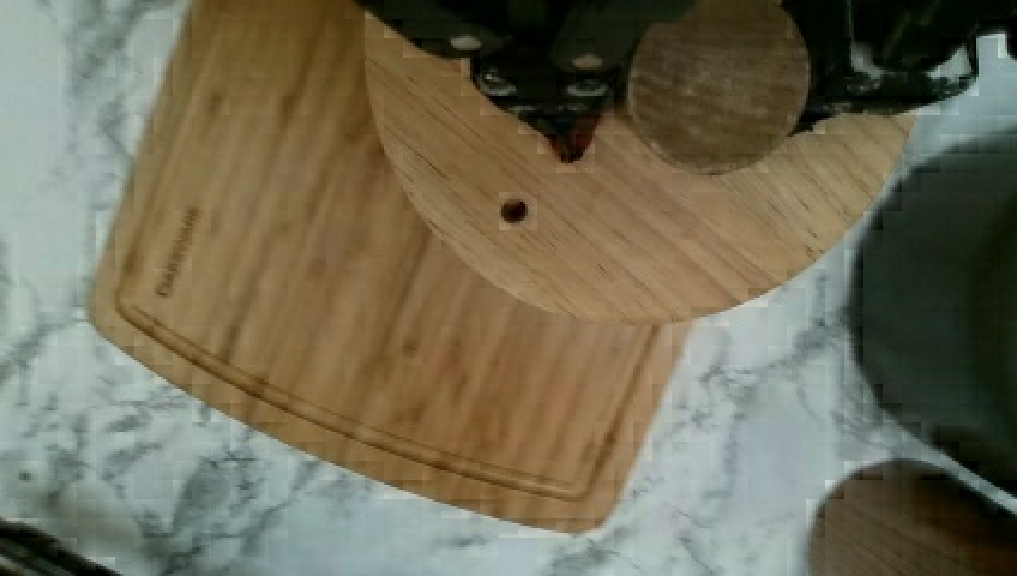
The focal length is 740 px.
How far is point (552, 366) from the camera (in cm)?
36.0
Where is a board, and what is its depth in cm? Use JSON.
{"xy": [286, 294], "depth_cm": 37.4}
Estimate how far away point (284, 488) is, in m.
0.396
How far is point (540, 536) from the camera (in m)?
0.383
